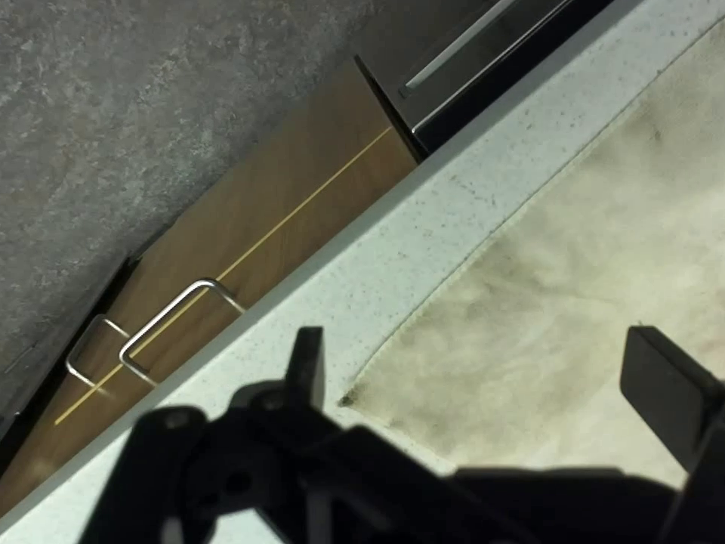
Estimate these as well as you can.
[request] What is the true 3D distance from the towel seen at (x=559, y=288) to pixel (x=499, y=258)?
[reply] Best guess: 4.2 centimetres.
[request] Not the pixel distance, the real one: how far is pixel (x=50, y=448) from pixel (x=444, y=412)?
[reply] roughly 37.9 centimetres
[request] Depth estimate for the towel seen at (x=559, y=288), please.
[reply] Maybe 31.2 centimetres.
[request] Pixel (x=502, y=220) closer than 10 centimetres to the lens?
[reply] No.
